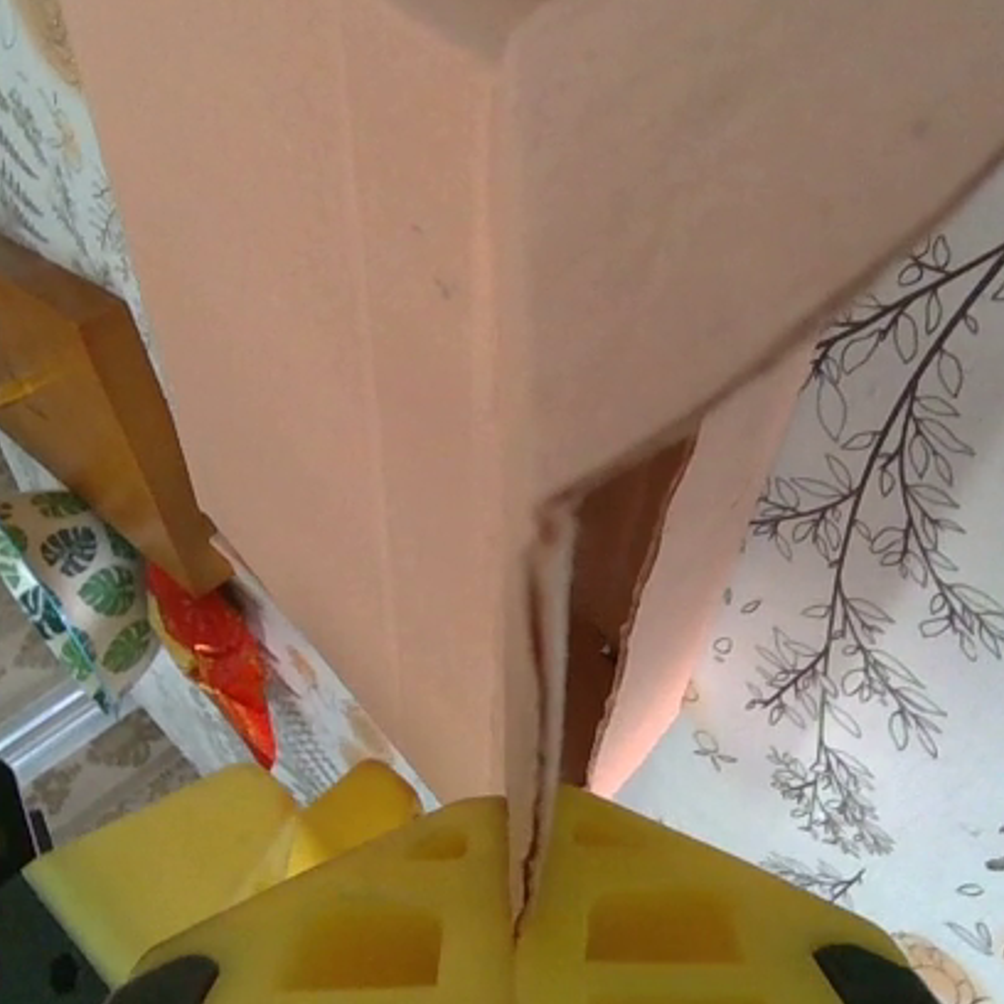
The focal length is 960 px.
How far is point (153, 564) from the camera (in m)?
0.40
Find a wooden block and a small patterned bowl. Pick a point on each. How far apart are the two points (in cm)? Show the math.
Wooden block: at (20, 318), depth ≈ 34.1 cm
Small patterned bowl: at (77, 577), depth ≈ 40.3 cm
Offset across the image ≈ 9.9 cm
Depth offset = 40.3 - 34.1 = 6.2 cm
Total distance = sqrt(offset across the image^2 + depth offset^2) = sqrt(9.9^2 + 6.2^2) = 11.7 cm
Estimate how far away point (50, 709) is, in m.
0.83
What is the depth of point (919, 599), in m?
0.13
